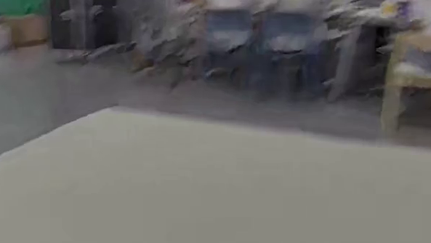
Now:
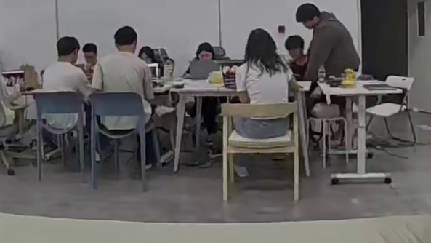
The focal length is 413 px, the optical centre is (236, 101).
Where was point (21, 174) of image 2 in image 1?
[182, 89]
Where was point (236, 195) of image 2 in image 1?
[397, 128]
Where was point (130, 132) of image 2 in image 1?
[297, 53]
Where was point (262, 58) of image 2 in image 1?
out of view
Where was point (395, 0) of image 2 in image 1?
out of view
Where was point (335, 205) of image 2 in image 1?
out of view
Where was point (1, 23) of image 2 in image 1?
out of view
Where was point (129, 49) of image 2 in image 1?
out of view
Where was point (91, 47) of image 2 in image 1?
out of view
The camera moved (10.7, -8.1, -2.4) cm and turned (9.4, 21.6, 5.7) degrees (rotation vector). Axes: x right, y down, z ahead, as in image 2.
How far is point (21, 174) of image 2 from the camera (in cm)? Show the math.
Match in image 1: (182, 89)
Lens distortion: too large to triangulate
Depth by eye ≈ 358.5 cm
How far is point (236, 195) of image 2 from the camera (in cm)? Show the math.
Match in image 1: (397, 128)
Lens distortion: too large to triangulate
Depth by eye ≈ 306.0 cm
